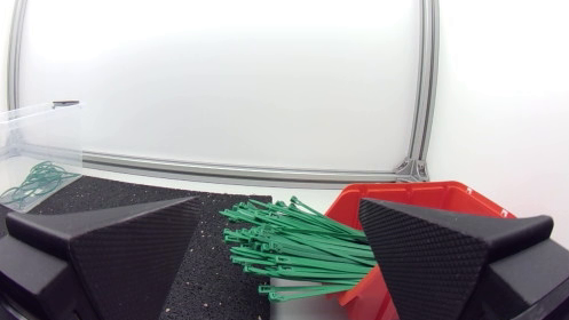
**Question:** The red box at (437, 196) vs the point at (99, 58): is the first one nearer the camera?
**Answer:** yes

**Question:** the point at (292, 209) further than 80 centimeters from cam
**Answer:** no

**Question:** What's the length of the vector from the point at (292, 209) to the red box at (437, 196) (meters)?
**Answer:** About 0.212 meters.

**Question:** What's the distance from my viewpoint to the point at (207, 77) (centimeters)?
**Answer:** The point at (207, 77) sits about 57.7 centimeters away.

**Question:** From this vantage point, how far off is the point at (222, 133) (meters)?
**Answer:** I'd say 0.621 meters.

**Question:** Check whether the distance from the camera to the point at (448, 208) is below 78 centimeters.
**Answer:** yes

